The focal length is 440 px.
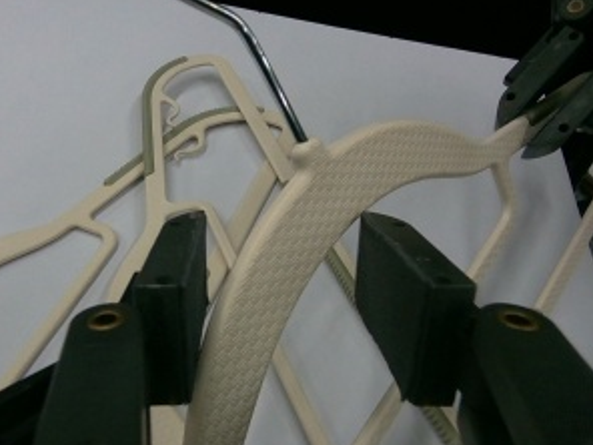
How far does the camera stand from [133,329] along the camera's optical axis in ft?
0.210

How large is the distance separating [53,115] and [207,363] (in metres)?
0.260

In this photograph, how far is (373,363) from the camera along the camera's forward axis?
0.652ft

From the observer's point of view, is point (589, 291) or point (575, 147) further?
point (575, 147)

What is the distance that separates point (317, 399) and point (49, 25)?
14.10 inches

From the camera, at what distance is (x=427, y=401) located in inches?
3.03

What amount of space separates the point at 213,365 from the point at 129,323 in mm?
18

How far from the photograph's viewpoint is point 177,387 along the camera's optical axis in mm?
73

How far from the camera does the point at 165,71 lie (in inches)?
11.47

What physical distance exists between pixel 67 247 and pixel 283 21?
0.296 meters

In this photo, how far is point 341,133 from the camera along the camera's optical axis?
30.5cm

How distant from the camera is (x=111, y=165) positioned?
24.8 cm

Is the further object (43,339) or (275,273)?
(43,339)

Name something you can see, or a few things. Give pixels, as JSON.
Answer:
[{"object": "cream textured plastic hanger", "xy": [345, 183]}]

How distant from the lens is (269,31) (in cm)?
38.4

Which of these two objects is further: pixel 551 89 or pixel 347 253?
pixel 347 253

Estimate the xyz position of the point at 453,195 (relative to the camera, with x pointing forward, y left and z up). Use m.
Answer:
(0.285, -0.097, 0.017)

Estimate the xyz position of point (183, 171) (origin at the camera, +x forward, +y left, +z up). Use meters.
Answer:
(0.255, 0.068, 0.031)
